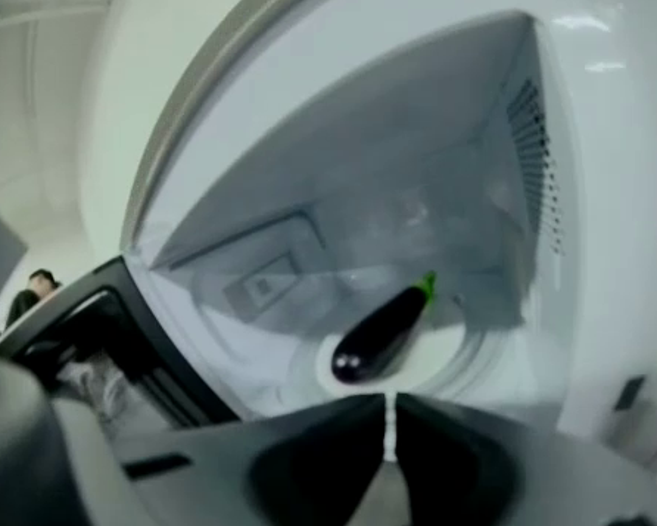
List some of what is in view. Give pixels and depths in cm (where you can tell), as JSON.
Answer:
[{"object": "microwave", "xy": [354, 136]}, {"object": "door", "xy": [106, 333]}, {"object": "eggplant", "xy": [376, 330]}, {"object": "round plate", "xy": [432, 354], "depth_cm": 16.4}]

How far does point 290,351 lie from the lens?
0.920ft

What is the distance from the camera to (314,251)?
15.30 inches

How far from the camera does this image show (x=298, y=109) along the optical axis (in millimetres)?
58

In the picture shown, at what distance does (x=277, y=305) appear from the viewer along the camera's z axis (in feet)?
1.044

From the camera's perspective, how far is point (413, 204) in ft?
0.919

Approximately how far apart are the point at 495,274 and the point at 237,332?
1.045ft

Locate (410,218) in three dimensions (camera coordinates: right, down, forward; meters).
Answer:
(0.110, -0.063, 0.291)

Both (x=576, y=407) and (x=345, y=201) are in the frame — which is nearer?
(x=576, y=407)

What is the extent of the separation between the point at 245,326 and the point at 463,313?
0.814 feet

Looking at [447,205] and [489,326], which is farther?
[447,205]

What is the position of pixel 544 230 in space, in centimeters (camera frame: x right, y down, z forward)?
(7.8, -1.5, 5.8)

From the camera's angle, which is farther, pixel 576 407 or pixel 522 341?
pixel 522 341

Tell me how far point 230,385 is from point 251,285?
0.123 m

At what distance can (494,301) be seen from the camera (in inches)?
7.12

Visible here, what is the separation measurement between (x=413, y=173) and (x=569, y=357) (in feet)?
0.878

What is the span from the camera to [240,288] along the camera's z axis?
277 mm

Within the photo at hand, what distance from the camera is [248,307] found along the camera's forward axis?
10.97 inches
